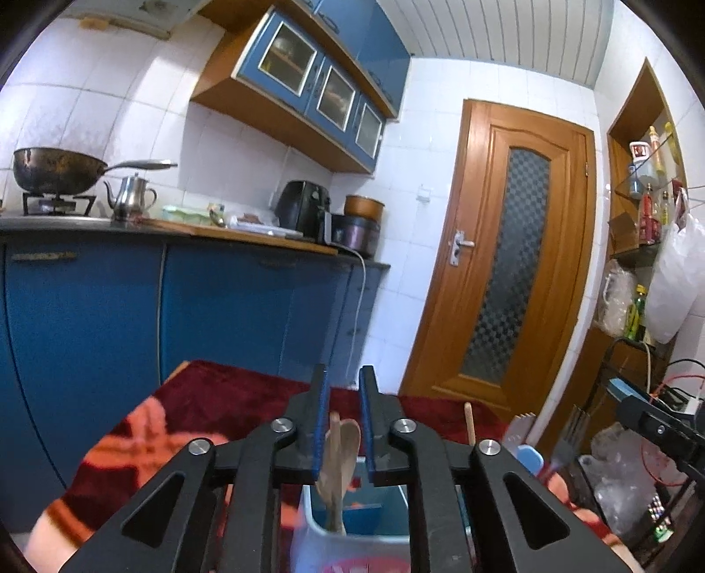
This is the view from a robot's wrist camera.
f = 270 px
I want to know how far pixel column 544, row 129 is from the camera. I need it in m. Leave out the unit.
1.002
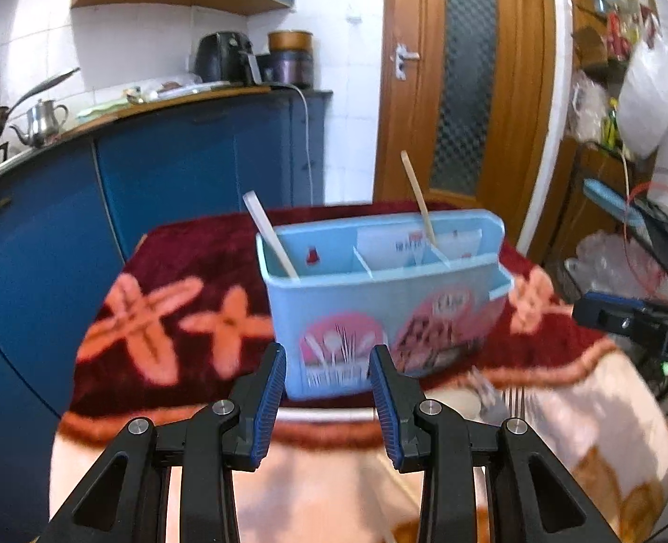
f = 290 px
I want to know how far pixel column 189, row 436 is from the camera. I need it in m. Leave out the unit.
0.061
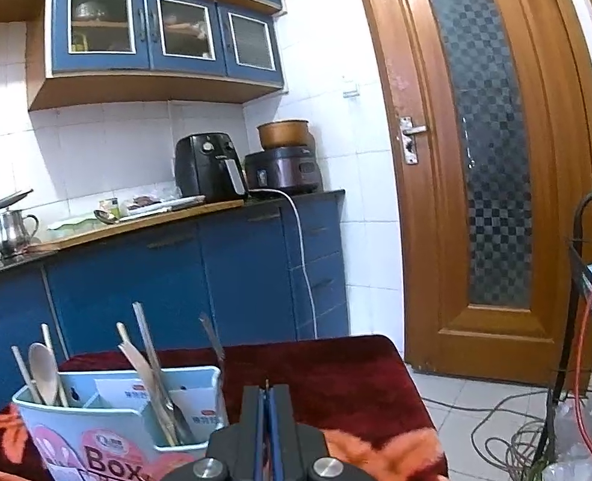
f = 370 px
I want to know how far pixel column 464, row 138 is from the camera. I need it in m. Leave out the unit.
1.215
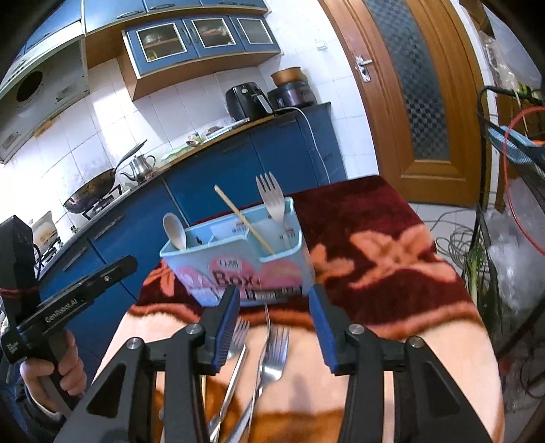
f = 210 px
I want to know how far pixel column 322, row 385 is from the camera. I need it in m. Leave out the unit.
0.154
